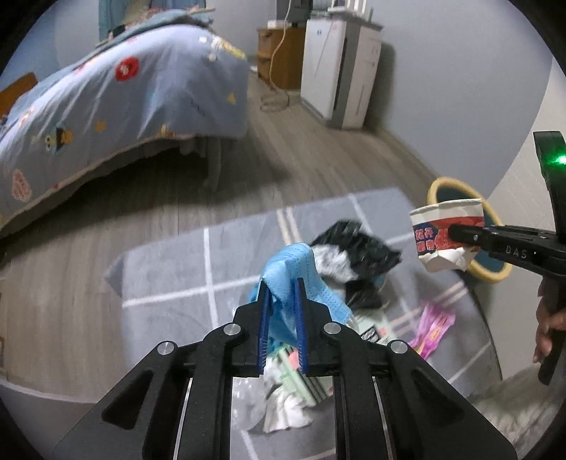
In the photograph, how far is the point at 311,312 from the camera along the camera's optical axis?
8.6 centimetres

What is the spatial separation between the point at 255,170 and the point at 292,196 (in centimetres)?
18.3

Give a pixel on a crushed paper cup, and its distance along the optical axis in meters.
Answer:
(442, 226), 0.188 meters

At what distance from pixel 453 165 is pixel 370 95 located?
23.52 inches

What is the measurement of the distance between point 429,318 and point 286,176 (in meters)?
0.634

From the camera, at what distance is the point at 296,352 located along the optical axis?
19.1 cm

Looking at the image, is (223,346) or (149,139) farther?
(149,139)

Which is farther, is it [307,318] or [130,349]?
[130,349]

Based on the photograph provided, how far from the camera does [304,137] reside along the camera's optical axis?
3.002ft

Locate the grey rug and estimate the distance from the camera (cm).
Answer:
(169, 268), 27.3 cm

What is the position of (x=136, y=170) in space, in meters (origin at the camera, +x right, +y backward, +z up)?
(-0.626, -0.747, 0.270)

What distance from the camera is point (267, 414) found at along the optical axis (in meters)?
0.178

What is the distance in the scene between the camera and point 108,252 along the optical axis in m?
0.522

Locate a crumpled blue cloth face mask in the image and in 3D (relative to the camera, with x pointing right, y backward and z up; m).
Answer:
(287, 272), at (0.002, -0.115, -0.021)

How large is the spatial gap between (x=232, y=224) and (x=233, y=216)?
1.045ft

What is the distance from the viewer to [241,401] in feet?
0.533

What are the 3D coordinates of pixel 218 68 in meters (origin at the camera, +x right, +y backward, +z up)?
(-0.172, -0.436, 0.436)

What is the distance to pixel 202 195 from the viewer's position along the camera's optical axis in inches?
26.46

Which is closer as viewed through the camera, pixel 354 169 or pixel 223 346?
pixel 223 346

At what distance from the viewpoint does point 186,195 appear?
67.2cm
